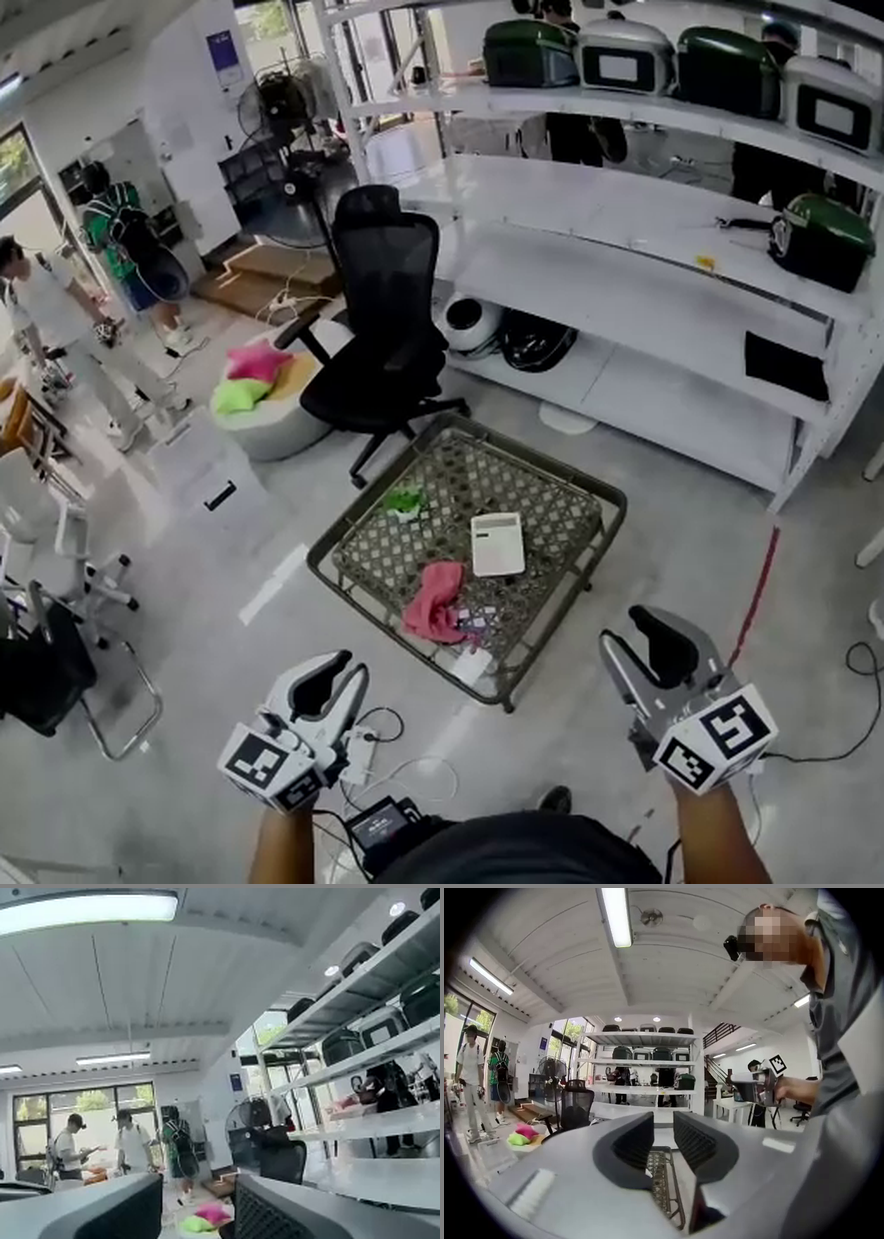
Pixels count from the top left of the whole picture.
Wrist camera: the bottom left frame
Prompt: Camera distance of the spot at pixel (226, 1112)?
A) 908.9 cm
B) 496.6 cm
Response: B)

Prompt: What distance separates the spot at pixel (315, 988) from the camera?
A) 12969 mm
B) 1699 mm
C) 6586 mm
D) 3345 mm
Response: C)

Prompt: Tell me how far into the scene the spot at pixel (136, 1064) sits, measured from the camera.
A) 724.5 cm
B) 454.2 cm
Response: B)

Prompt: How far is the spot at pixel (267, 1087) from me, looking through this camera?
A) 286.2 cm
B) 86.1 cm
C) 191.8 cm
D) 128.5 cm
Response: C)

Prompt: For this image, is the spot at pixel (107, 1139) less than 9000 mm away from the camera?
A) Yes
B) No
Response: A)

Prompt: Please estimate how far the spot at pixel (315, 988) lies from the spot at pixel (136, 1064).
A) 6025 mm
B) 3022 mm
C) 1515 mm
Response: A)

